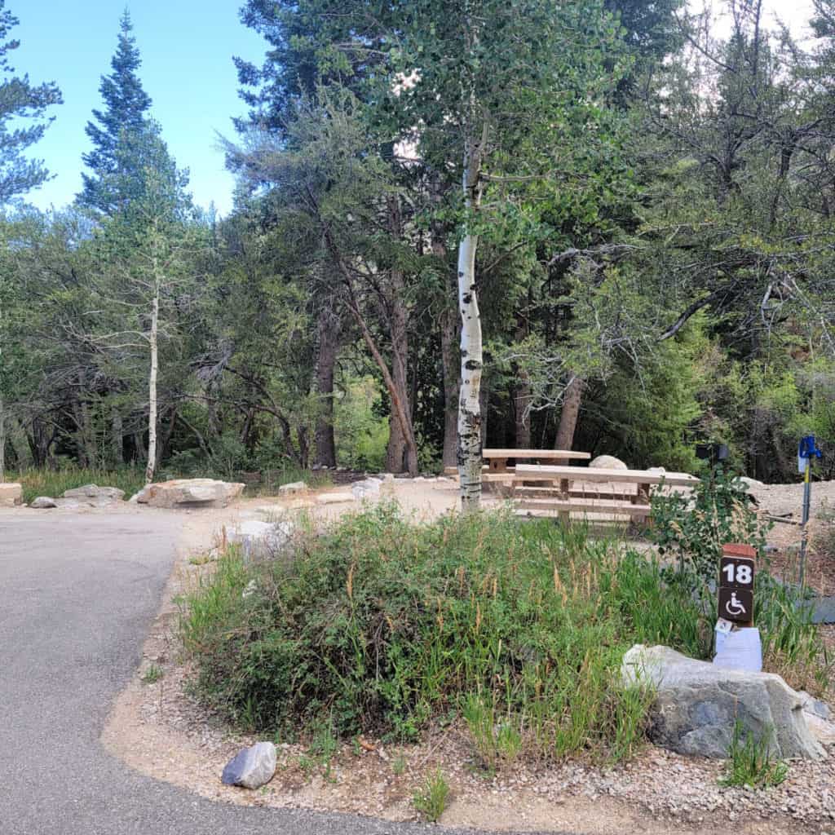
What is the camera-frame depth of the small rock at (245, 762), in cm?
307.4
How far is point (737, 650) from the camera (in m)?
3.619
